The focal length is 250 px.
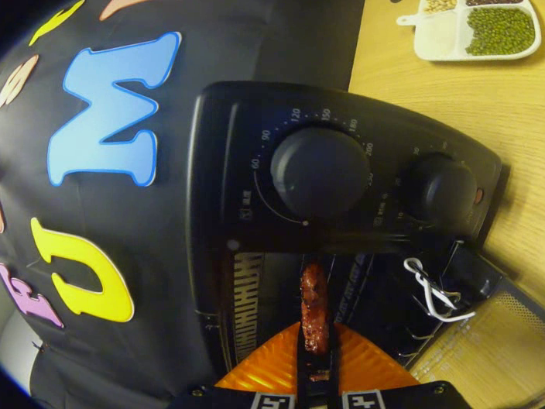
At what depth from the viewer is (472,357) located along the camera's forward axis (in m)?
0.101

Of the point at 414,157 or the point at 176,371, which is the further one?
the point at 176,371

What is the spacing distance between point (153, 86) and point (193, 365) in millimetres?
781

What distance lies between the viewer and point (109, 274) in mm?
452

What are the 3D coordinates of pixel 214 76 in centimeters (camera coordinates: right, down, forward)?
(-11.1, -25.2, 37.0)

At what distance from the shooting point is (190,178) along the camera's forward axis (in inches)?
3.44

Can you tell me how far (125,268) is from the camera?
0.461m

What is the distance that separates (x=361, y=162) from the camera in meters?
0.079

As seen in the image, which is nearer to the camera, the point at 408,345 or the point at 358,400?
the point at 358,400

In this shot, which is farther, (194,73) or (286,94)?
(194,73)

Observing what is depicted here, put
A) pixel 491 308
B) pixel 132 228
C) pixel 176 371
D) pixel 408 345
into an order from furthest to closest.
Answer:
pixel 176 371
pixel 132 228
pixel 408 345
pixel 491 308

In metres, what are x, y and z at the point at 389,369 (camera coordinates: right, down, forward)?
(0.044, 0.075, 0.070)

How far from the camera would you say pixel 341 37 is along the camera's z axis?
0.340 meters

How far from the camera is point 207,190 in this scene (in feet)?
0.292

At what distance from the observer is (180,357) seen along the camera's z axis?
535 mm

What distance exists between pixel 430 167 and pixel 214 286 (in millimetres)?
113

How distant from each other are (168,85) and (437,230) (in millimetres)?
471

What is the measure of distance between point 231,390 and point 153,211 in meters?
0.434

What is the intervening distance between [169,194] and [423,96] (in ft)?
1.399

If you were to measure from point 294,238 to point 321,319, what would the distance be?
0.155 feet

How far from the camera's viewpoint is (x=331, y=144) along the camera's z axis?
77 mm

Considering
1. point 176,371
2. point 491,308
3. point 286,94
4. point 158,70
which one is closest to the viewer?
point 286,94

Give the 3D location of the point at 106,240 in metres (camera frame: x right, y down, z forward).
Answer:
(-0.362, 0.076, 0.438)
